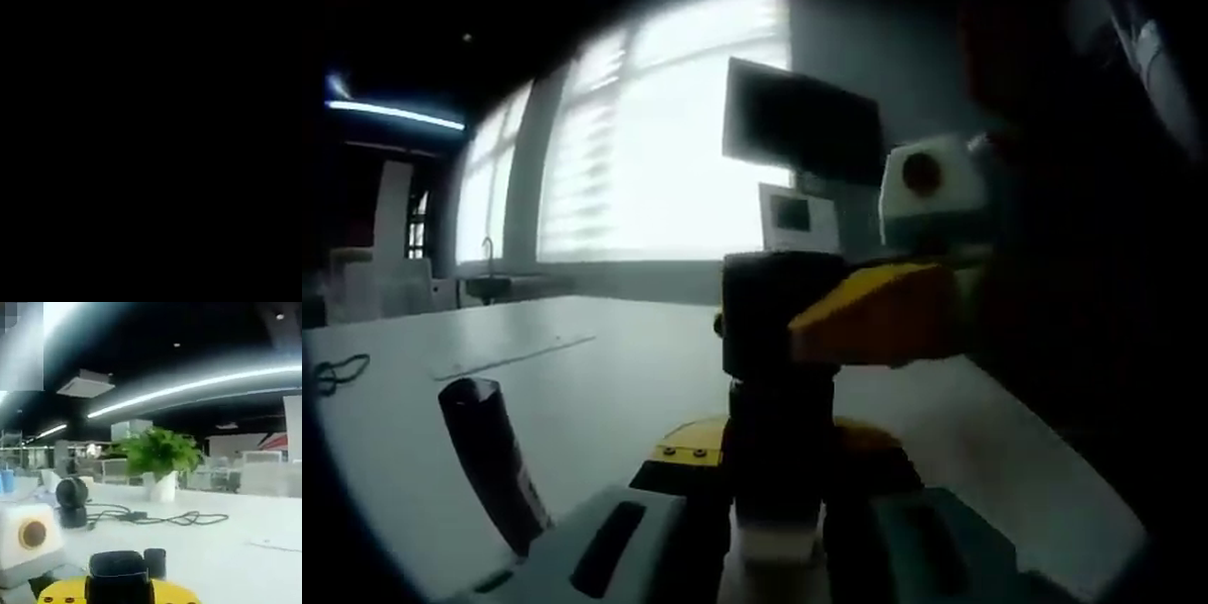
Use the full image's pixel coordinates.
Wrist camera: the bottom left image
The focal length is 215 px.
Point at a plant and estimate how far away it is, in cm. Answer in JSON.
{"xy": [158, 456], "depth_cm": 82.4}
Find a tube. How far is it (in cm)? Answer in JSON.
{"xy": [154, 561], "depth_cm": 20.7}
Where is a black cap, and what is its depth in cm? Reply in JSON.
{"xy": [118, 582], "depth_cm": 9.0}
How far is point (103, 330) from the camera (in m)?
2.369
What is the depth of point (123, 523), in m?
0.597
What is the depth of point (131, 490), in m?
1.235
